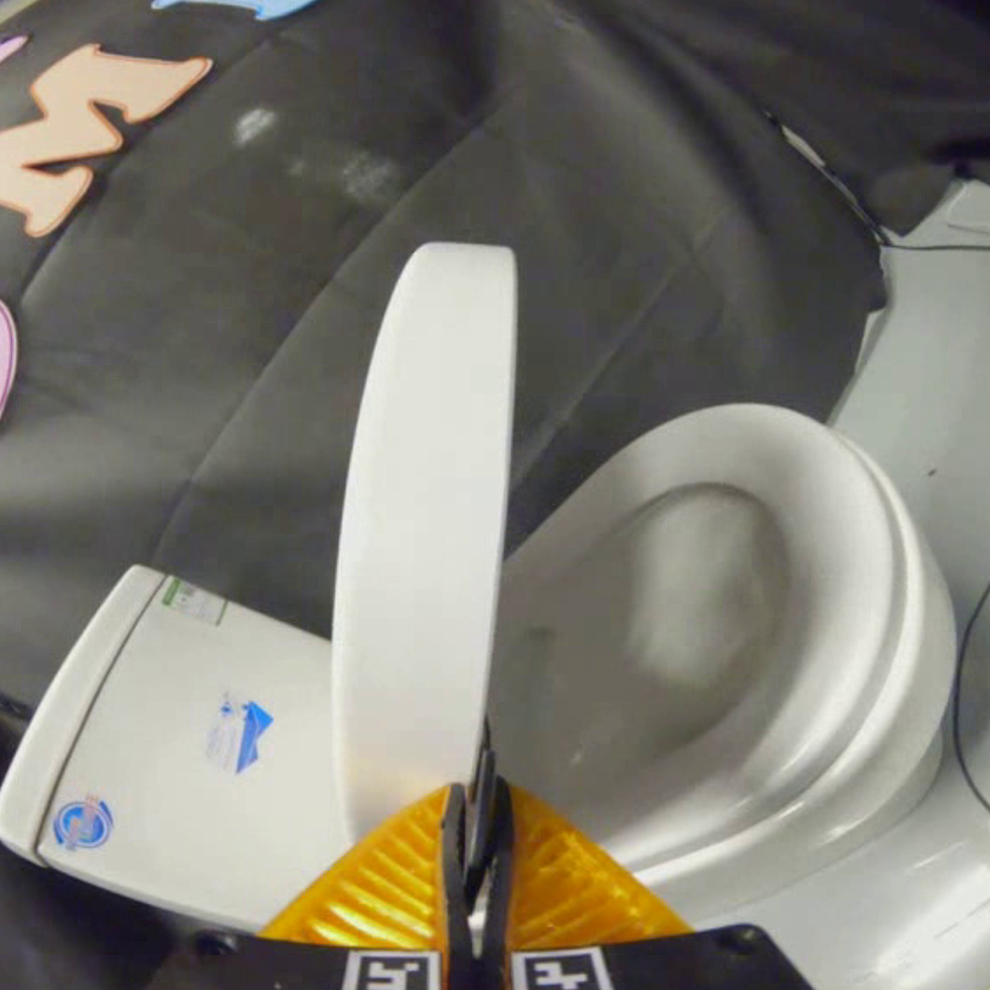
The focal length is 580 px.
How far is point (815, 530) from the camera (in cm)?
22.3
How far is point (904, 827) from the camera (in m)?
0.37
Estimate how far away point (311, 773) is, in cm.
42.3
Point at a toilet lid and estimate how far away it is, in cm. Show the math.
Position in the image: (427, 471)
Edge pixels: (342, 534), (501, 549)
Apparent size = sqrt((501 - 342)^2 + (549 - 534)^2) = 160 px
True size: about 3.5 cm
Distance = focal length * true size / apparent size = 580 * 3.5 / 160 = 12.7 cm
